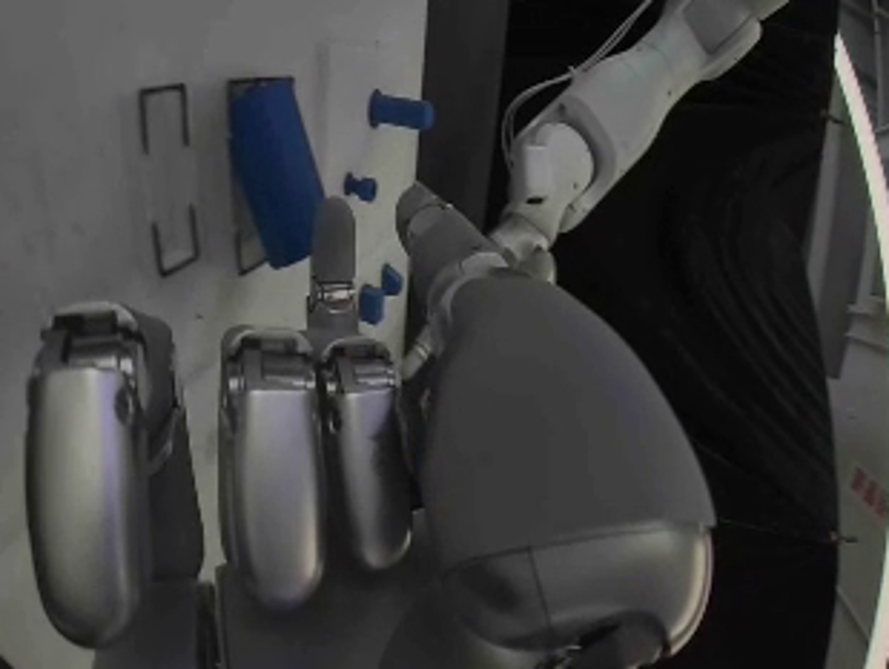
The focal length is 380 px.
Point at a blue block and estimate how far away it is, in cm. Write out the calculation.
Position in the image: (268, 167)
Endpoints: (236, 180), (314, 159)
Apparent size = √((314 − 236)² + (180 − 159)²) = 81 px
True size ≈ 3.3 cm
Depth = focal length × true size / apparent size = 380 × 3.3 / 81 = 15.5 cm
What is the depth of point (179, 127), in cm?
11.9
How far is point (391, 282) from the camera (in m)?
0.319
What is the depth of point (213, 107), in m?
0.128
